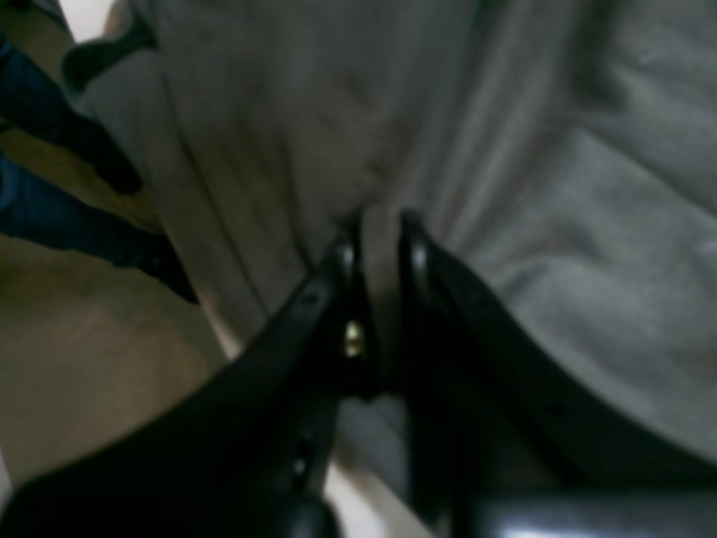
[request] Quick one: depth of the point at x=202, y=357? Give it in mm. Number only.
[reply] 951
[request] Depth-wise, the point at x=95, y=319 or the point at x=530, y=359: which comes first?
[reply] point at x=530, y=359
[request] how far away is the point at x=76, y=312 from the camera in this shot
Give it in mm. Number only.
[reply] 1055
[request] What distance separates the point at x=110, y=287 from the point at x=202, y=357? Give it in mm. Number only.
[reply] 309
